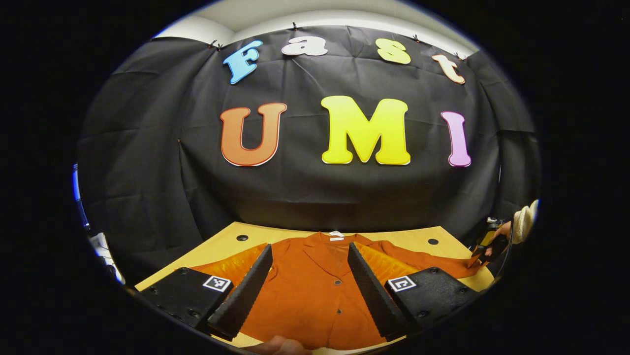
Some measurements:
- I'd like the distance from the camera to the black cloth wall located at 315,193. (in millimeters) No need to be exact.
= 606
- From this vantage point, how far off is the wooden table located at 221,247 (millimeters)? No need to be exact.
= 474
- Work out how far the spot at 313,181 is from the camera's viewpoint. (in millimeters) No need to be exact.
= 590
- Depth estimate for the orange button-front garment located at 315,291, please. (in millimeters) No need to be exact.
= 284
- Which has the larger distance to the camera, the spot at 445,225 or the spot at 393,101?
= spot at 445,225
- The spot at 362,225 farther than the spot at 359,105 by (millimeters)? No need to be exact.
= 127
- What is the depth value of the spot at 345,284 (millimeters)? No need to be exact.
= 308
